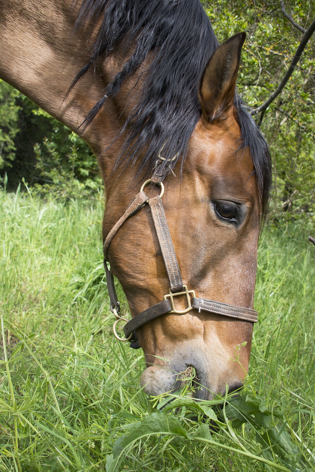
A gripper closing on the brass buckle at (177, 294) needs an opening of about 4.8 cm.
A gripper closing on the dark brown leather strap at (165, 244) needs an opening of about 2.2 cm.
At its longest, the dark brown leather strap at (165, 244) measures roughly 16.7 cm.
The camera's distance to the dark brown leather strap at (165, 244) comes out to 73.2 cm.
